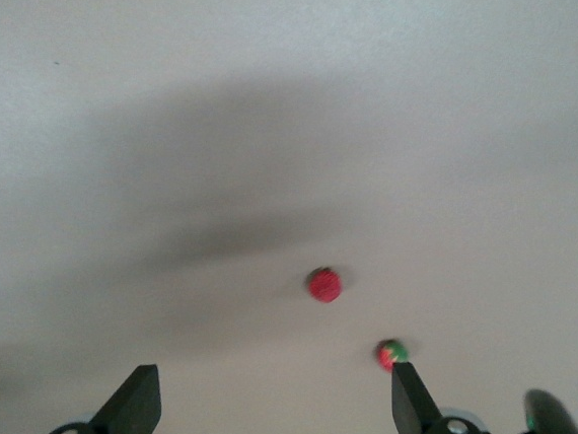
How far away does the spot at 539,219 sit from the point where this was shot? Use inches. 14.6
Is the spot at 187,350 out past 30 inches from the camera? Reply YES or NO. NO.
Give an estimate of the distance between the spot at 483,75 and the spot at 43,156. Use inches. 15.2
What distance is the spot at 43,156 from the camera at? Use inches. 13.9
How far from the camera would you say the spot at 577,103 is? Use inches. 13.0
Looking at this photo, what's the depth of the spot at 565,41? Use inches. 12.3
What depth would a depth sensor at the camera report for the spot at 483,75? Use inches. 12.7
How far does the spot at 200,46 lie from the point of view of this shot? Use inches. 12.5
